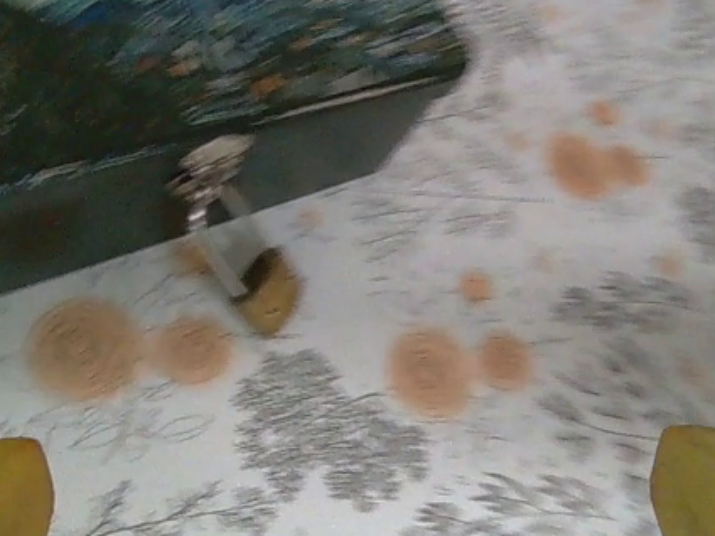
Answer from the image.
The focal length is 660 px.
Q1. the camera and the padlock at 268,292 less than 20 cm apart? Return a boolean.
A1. false

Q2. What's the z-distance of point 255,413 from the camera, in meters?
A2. 0.265 m

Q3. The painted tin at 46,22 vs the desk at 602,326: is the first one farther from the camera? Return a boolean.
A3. false

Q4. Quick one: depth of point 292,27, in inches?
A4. 9.3 in

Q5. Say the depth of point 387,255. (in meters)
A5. 0.318 m

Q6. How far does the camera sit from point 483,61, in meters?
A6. 0.399 m

